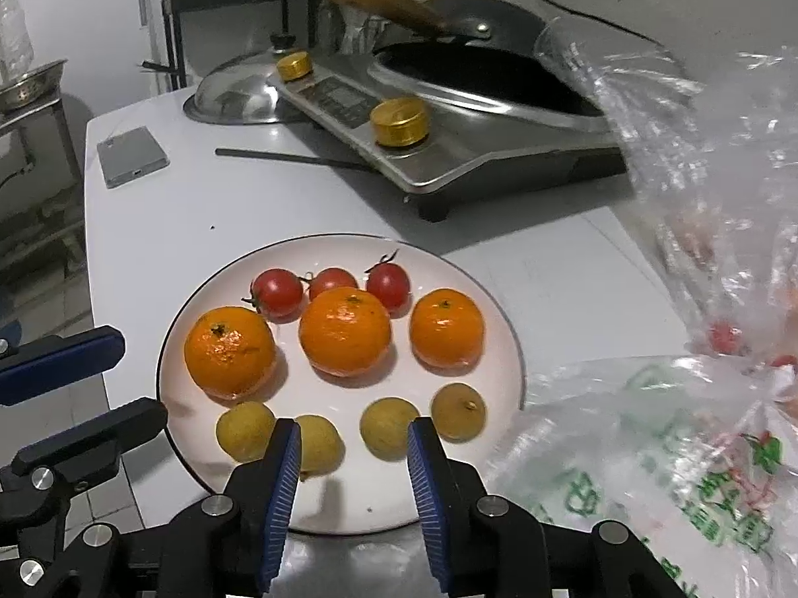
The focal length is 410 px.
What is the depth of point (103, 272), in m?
0.275
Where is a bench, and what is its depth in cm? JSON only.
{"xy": [147, 220], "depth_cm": 32.1}
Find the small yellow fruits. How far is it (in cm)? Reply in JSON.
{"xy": [386, 427], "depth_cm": 16.4}
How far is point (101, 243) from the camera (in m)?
0.302
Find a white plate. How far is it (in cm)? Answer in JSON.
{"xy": [505, 340], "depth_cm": 19.8}
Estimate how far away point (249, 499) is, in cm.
8.2
